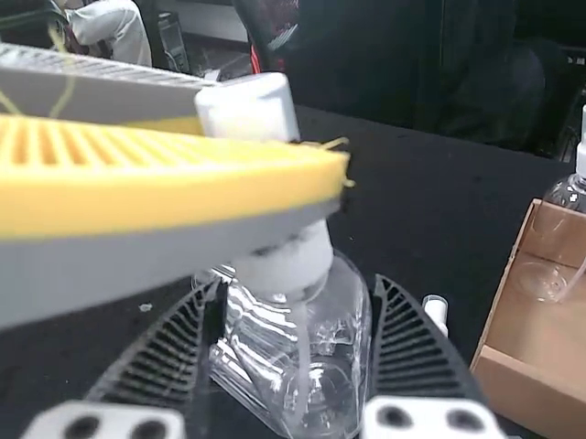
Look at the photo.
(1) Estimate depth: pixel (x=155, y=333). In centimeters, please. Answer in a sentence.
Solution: The estimated depth of pixel (x=155, y=333) from the camera is 9.9 centimeters.
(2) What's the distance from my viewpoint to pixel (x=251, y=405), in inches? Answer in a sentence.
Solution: Pixel (x=251, y=405) sits 10.2 inches from the camera.
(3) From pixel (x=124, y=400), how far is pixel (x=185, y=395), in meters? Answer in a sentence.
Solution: Taking depth into account, pixel (x=124, y=400) and pixel (x=185, y=395) are 0.012 meters apart.
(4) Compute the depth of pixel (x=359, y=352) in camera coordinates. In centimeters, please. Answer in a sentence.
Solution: Pixel (x=359, y=352) has a depth from the camera of 12.0 centimeters.
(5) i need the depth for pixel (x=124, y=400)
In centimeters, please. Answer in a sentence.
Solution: Pixel (x=124, y=400) has a depth from the camera of 8.2 centimeters.
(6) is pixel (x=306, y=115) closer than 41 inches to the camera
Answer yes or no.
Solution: yes
